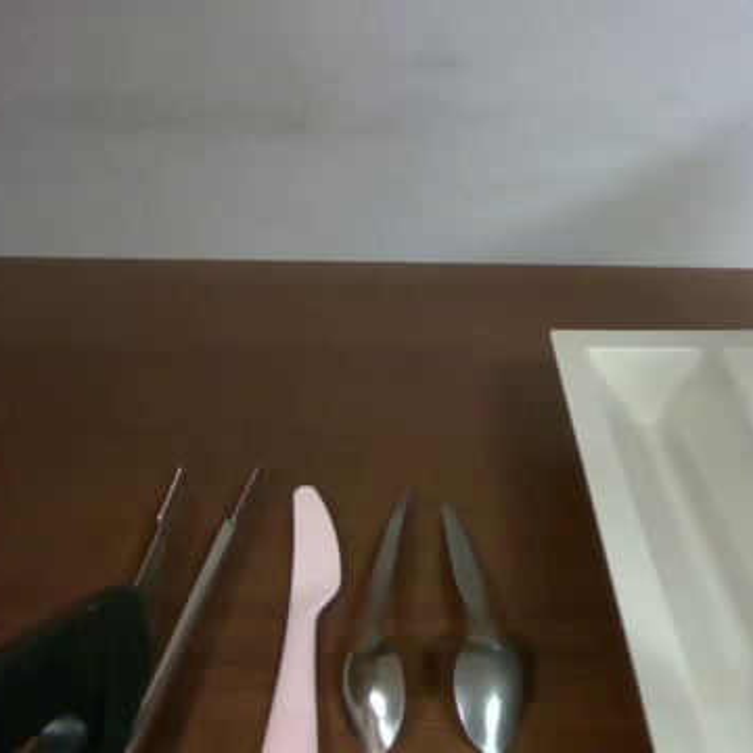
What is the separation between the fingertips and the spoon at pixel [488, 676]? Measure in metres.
About 0.178 m.
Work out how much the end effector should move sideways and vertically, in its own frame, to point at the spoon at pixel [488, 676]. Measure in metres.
Right by 0.006 m / down by 0.141 m.
